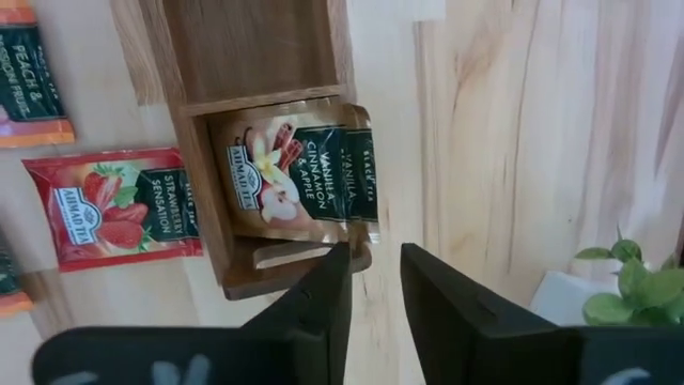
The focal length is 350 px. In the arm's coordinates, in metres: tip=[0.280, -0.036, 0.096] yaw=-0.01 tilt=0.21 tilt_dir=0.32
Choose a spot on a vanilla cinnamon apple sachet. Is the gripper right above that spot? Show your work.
Vanilla cinnamon apple sachet: at (294, 182)
Where the gripper would land: (347, 208)
Error right in the picture ≈ -0.022 m
Error up in the picture ≈ 0.010 m
Picture right, in the arm's axes = (cos(yaw), sin(yaw)) = (cos(-0.01), sin(-0.01)) = (1.000, -0.010)
Picture up, in the arm's axes = (-sin(yaw), cos(yaw)) = (0.010, 1.000)
Move = error right × picture right + error up × picture up = -0.022 × (1.000, -0.010) + 0.010 × (0.010, 1.000) = (-0.022, 0.010) m
New position = tip + move = (0.280, -0.036) + (-0.022, 0.010) = (0.258, -0.026) m
Distance to move = √((-0.022)² + 0.010²) = 0.024 m
Lined up (within 0.02 m)? 0.024 ≥ 0.02, so no
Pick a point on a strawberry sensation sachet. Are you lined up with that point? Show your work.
Strawberry sensation sachet: at (112, 209)
Where the gripper would land: (347, 208)
Error right in the picture ≈ -0.117 m
Error up in the picture ≈ -0.011 m
Picture right, in the arm's axes = (cos(yaw), sin(yaw)) = (cos(-0.01), sin(-0.01)) = (1.000, -0.010)
Picture up, in the arm's axes = (-sin(yaw), cos(yaw)) = (0.010, 1.000)
Move = error right × picture right + error up × picture up = -0.117 × (1.000, -0.010) + (-0.011) × (0.010, 1.000) = (-0.117, -0.010) m
New position = tip + move = (0.280, -0.036) + (-0.117, -0.010) = (0.163, -0.046) m
Distance to move = √((-0.117)² + (-0.010)²) = 0.117 m
Lined up (within 0.02 m)? 0.117 ≥ 0.02, so no
